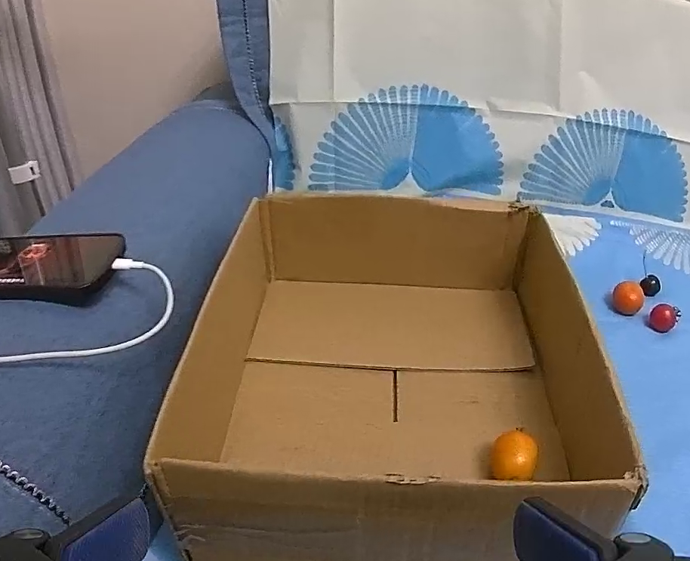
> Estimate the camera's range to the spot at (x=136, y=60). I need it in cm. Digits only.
95.0
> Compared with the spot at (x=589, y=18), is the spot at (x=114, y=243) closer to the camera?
Yes.
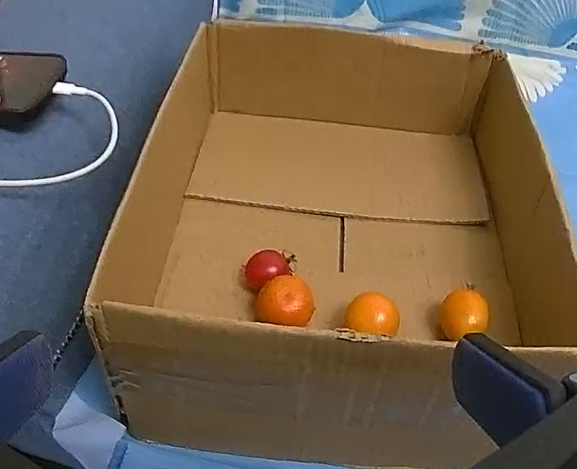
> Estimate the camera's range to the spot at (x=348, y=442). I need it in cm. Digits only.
36.2
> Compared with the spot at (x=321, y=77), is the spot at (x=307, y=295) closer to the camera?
Yes.
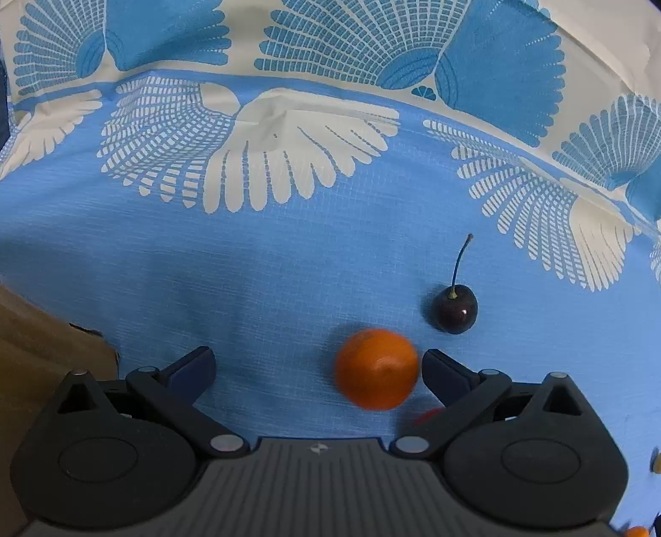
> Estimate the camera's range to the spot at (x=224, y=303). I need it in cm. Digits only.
15.5
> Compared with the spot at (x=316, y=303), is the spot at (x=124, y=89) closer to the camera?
No.
